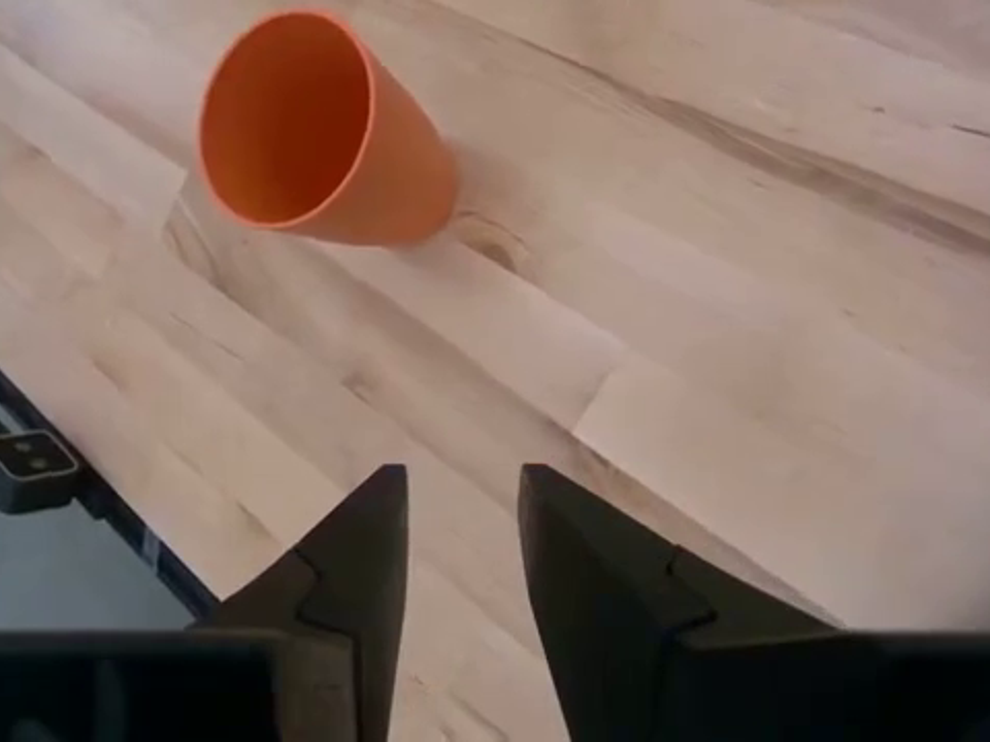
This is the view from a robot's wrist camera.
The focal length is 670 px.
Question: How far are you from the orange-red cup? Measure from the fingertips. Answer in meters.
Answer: 0.242

